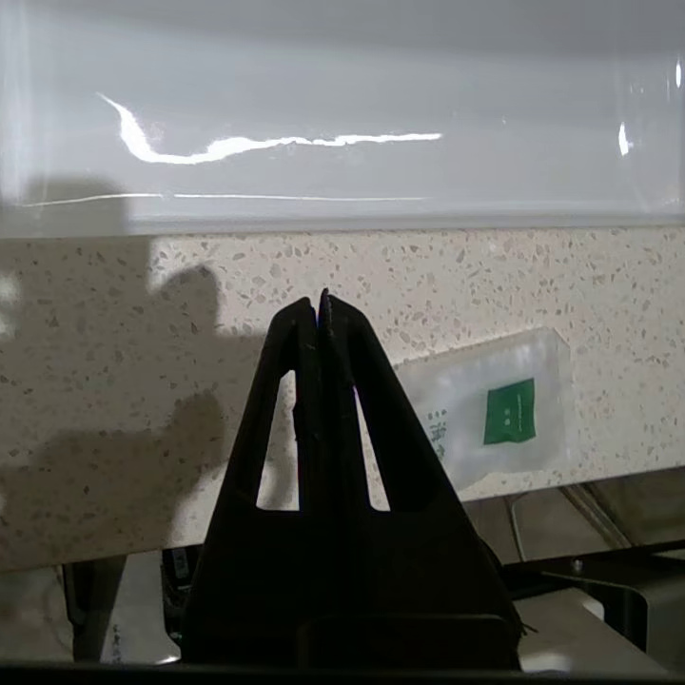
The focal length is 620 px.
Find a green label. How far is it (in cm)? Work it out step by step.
Location: (508, 401)
Edge pixels: (508, 386), (509, 442)
Apparent size = √((509 - 508)² + (442 - 386)²) = 56 px
Real size ≈ 2.7 cm
Depth = focal length · real size / apparent size = 620 · 2.7 / 56 = 29.9 cm
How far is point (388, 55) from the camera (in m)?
0.368
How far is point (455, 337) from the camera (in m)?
0.291
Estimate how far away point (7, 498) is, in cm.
25.2
